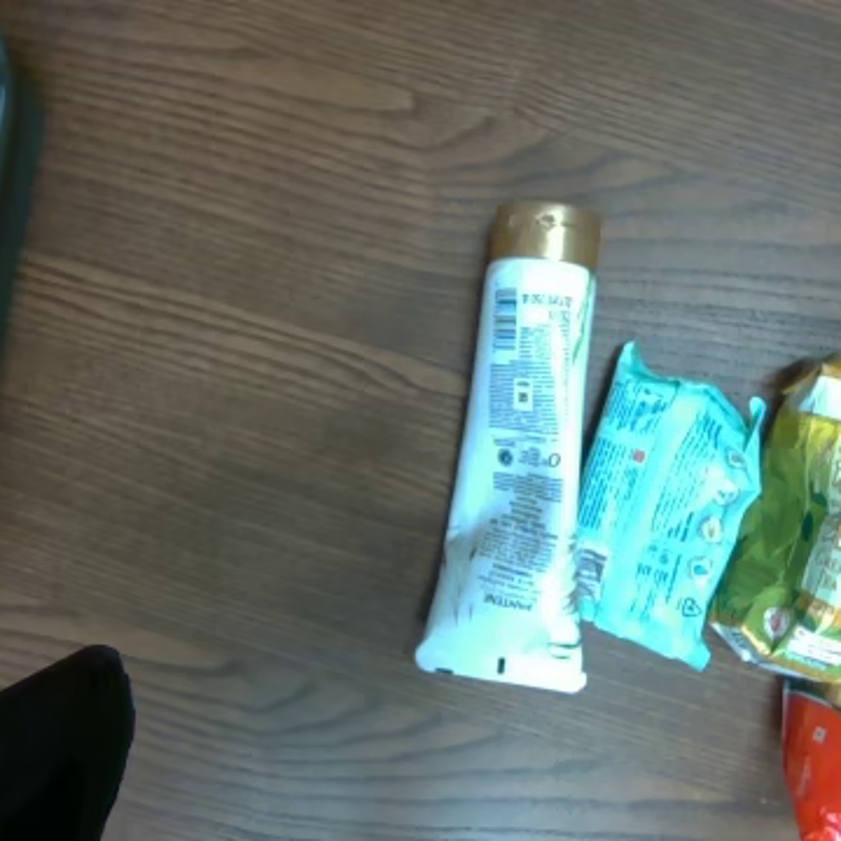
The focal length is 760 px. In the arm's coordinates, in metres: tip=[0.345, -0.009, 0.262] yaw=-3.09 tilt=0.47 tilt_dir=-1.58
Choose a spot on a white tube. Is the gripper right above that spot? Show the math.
White tube: pixel (501, 629)
Spot straight below the gripper: (497, 506)
Offset right in the picture ~ 0.001 m
Offset up in the picture ~ -0.053 m
Picture right, in the arm's axes = (cos(yaw), sin(yaw)) = (cos(-3.09), sin(-3.09)) = (-0.999, -0.052)
Picture up, in the arm's axes = (-sin(yaw), cos(yaw)) = (0.052, -0.999)
Move = offset right * picture right + offset up * picture up = 0.001 * (-0.999, -0.052) + (-0.053) * (0.052, -0.999) = (-0.004, 0.053) m
Target = tip + move = (0.345, -0.009) + (-0.004, 0.053) = (0.341, 0.044) m
Length of the move = sqrt((-0.004)**2 + 0.053**2) = 0.053 m
Lined up (within 0.02 m)? 0.053 >= 0.02, so no
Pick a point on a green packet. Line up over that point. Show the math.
Green packet: pixel (671, 477)
Spot straight below the gripper: (497, 506)
Offset right in the picture ~ 0.078 m
Offset up in the picture ~ 0.013 m
Picture right, in the arm's axes = (cos(yaw), sin(yaw)) = (cos(-3.09), sin(-3.09)) = (-0.999, -0.052)
Picture up, in the arm's axes = (-sin(yaw), cos(yaw)) = (0.052, -0.999)
Move = offset right * picture right + offset up * picture up = 0.078 * (-0.999, -0.052) + 0.013 * (0.052, -0.999) = (-0.077, -0.017) m
Target = tip + move = (0.345, -0.009) + (-0.077, -0.017) = (0.268, -0.026) m
Length of the move = sqrt((-0.077)**2 + (-0.017)**2) = 0.079 m
Lined up to begin with (within 0.02 m)? 0.079 >= 0.02, so no
